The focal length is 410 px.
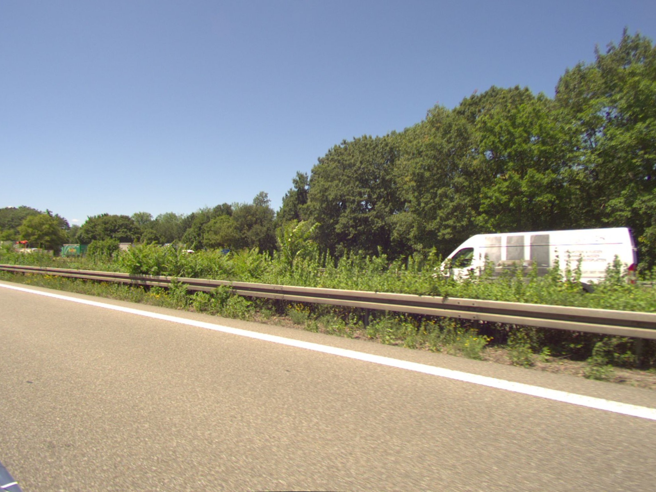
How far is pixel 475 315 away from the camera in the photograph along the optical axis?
620 cm

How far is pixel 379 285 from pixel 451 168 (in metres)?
37.3

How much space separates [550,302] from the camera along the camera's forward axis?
5.91 m

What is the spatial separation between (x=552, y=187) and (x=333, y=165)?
92.7 ft

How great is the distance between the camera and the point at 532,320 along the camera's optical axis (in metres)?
5.79

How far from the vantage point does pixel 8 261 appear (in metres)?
22.3

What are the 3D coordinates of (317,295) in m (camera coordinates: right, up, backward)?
(-0.21, -0.96, -8.06)

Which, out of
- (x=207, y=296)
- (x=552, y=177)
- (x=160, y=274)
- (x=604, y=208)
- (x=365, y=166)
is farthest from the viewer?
(x=365, y=166)

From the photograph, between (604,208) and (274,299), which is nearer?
(274,299)

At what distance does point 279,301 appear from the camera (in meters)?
10.4

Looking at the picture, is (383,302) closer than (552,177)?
Yes

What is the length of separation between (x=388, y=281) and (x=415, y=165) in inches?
1337

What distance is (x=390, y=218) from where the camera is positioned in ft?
159

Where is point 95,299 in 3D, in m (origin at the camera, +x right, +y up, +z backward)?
(-7.00, -1.58, -11.90)

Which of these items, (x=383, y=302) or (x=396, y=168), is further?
(x=396, y=168)

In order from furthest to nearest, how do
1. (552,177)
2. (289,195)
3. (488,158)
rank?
(289,195) > (488,158) > (552,177)

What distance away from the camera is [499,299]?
6.04 metres

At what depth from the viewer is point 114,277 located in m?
13.5

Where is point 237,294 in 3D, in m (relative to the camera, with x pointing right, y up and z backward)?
(-2.14, -1.11, -9.49)

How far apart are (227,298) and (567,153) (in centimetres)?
3691

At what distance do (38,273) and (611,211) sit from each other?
4263 centimetres

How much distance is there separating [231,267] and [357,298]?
4.68m

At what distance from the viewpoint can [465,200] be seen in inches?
1412
